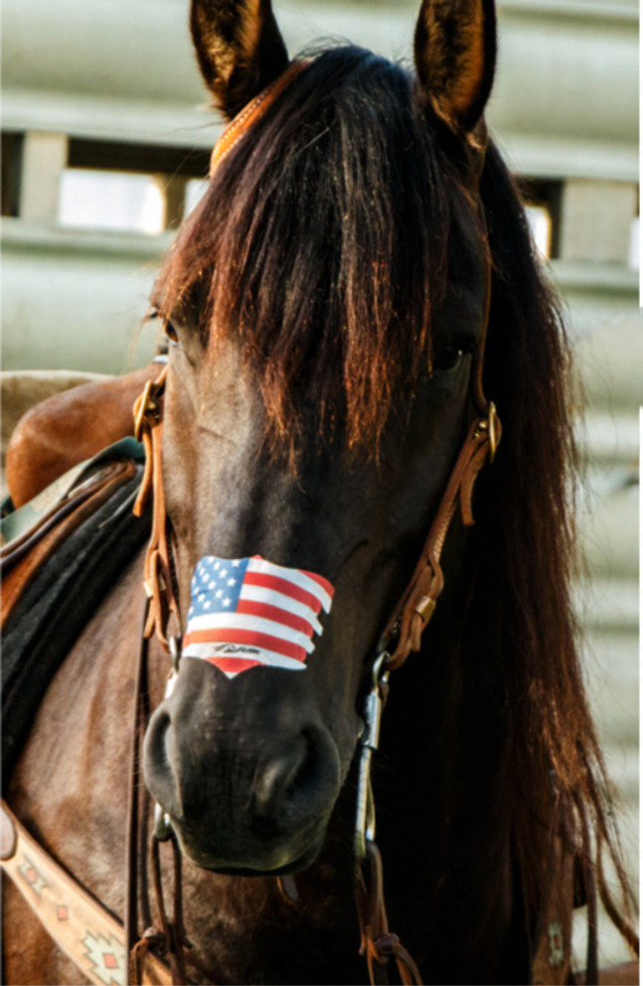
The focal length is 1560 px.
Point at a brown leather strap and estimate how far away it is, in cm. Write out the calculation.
Pixel: (160, 519)
Endpoints: (148, 382), (168, 650)
Size in pixels = √((168 - 148)² + (650 - 382)²) = 269 px
Real size ≈ 20.0 cm
Depth = focal length · real size / size in pixels = 1560 · 20.0 / 269 = 116.0 cm
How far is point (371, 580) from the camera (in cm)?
106.6
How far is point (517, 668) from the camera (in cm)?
121.2
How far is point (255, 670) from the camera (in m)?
0.96
